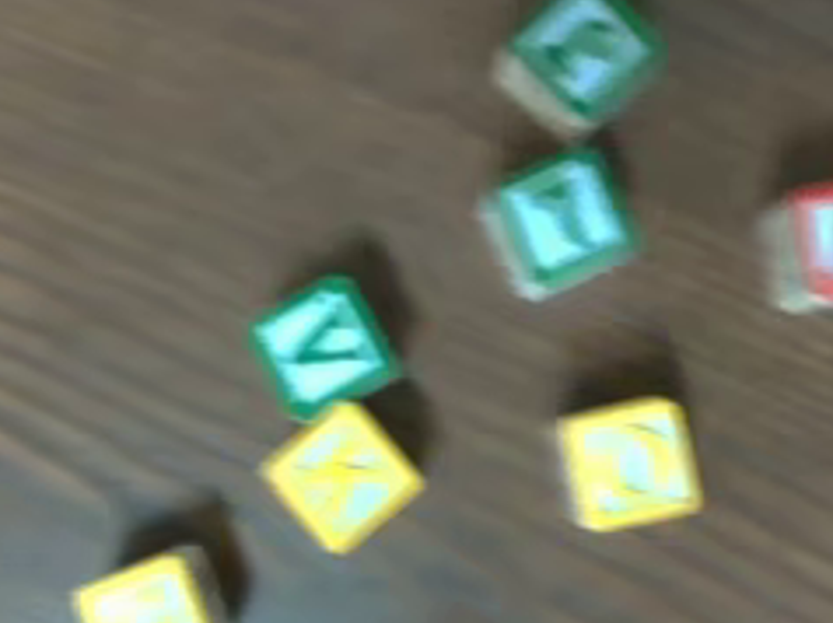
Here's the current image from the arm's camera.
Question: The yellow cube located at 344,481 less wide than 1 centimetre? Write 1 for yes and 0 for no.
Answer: 0

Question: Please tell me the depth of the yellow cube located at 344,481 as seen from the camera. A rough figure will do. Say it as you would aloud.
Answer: Thirty centimetres.

